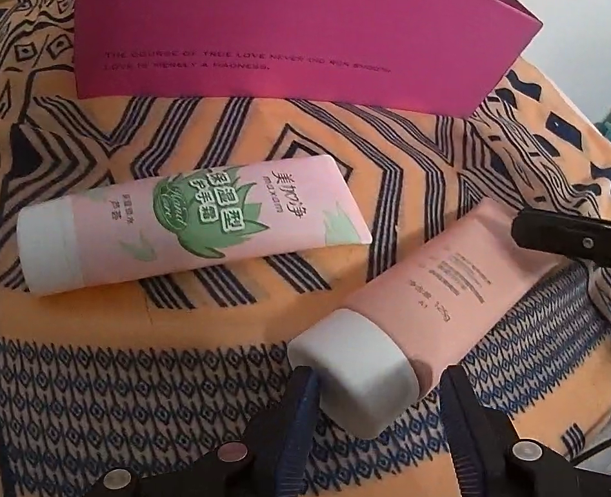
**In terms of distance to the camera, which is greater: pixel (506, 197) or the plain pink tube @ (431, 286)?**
Pixel (506, 197).

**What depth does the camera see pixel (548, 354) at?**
17.1 centimetres.

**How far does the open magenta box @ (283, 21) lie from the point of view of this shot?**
19.1 centimetres.

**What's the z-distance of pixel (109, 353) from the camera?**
12.5 centimetres.

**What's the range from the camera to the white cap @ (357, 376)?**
11.2 centimetres.

